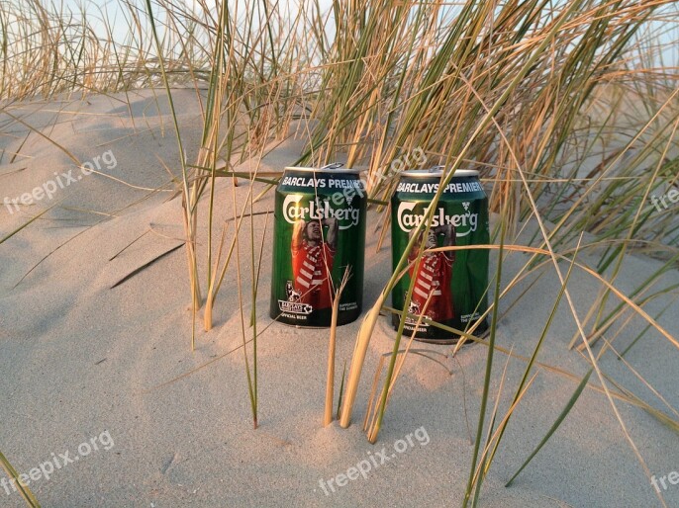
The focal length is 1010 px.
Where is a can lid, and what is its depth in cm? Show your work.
Position in the image: (438, 173)
Edge pixels: (402, 173), (477, 173)
Apparent size = 477 - 402 = 75 px
True size ≈ 5.1 cm
Distance = focal length × true size / apparent size = 1010 × 5.1 / 75 = 68.7 cm
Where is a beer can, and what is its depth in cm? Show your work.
Position in the image: (440, 270)
Edge pixels: (438, 167), (444, 341)
Apparent size = √((444 - 438)² + (341 - 167)²) = 174 px
True size ≈ 11.7 cm
Distance = focal length × true size / apparent size = 1010 × 11.7 / 174 = 67.9 cm
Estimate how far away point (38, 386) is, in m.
0.640
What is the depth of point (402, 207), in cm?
67.9
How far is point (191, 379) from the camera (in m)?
0.635
